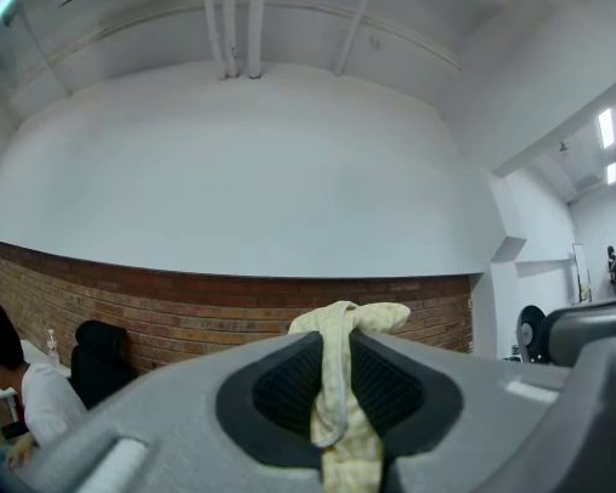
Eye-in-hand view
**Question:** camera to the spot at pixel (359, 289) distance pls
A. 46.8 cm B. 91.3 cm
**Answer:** B

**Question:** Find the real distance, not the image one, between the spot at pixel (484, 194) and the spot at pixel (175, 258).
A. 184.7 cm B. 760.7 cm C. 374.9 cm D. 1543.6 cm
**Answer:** A

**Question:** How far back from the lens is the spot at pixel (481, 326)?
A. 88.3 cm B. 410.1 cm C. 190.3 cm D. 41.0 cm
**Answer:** A

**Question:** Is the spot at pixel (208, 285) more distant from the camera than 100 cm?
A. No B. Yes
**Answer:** A

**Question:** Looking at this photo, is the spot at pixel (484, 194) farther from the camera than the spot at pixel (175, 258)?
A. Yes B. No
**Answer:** A

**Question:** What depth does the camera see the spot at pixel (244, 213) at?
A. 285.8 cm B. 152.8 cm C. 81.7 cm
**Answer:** C

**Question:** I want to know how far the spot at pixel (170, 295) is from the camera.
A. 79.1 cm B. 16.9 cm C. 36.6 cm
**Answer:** A

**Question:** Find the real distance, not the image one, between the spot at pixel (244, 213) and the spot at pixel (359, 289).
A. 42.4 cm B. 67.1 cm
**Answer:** B

